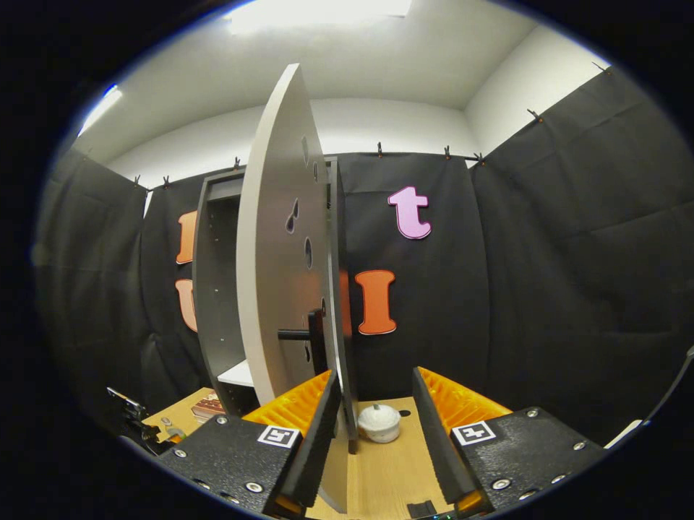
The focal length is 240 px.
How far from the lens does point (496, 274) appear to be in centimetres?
86.2

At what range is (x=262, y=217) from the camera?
0.470 feet

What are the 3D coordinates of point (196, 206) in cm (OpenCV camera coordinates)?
(-62.8, -24.8, 78.6)

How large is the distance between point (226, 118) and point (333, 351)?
1780 millimetres

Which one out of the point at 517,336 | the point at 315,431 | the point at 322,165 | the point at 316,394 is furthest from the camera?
the point at 517,336

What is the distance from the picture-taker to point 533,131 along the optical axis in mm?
582

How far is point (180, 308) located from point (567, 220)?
1.457 meters

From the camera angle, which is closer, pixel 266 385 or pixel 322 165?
pixel 266 385

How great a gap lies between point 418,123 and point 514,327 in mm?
1480

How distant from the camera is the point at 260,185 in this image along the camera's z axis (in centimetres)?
13.8

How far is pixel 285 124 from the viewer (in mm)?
172

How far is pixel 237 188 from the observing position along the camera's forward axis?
1.513 ft

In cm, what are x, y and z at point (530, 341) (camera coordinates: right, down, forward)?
(69.9, 35.7, 62.9)

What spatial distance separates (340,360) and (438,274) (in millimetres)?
581

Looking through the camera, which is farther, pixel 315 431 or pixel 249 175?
pixel 249 175

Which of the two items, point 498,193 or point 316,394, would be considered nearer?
point 316,394

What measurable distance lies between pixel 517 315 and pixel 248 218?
0.992 metres

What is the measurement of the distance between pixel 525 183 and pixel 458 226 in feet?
1.236

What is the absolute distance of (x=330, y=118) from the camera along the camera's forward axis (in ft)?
4.062

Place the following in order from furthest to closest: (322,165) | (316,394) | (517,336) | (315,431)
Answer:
(517,336), (322,165), (316,394), (315,431)

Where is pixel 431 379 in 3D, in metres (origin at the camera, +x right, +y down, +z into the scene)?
(0.048, 0.080, 0.113)

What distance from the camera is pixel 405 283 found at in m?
0.821

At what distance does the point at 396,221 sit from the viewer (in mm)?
856
